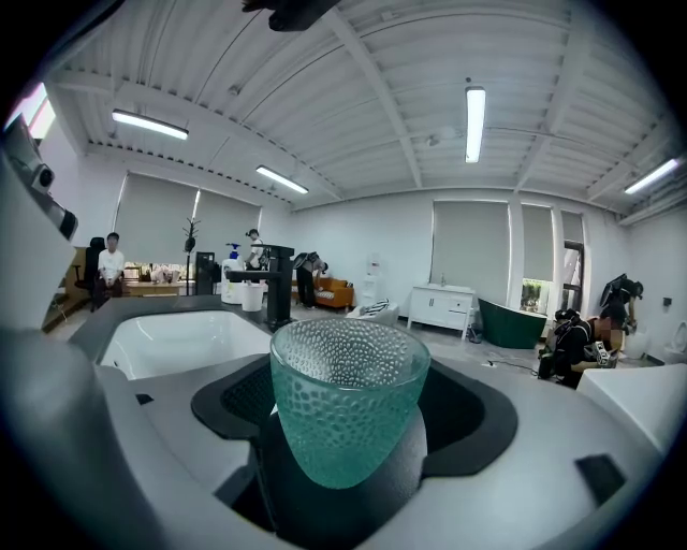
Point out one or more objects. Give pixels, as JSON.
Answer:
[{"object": "green glass cup", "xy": [346, 392]}]

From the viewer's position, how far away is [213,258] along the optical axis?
2.837 meters

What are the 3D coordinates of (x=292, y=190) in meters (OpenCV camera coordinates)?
(-1.405, -2.303, 3.878)

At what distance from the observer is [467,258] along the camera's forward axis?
264.0cm

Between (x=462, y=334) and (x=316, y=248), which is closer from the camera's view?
(x=462, y=334)

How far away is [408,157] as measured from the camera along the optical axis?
6.694ft

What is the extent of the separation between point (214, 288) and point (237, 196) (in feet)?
7.673

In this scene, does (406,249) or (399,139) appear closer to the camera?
(399,139)

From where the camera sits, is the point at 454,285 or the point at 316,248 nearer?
the point at 454,285

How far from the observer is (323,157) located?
2.465 meters

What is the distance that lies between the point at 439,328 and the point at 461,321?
0.520 meters

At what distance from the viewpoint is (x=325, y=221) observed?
13.846ft

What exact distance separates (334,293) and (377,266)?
104.9 cm

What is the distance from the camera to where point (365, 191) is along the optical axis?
3.433m

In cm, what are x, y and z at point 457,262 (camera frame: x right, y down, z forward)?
(215.7, -28.3, 273.4)

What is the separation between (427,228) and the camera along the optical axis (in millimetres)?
2998

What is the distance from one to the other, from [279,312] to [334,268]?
3.738 metres

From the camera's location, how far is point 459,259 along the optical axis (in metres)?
2.712
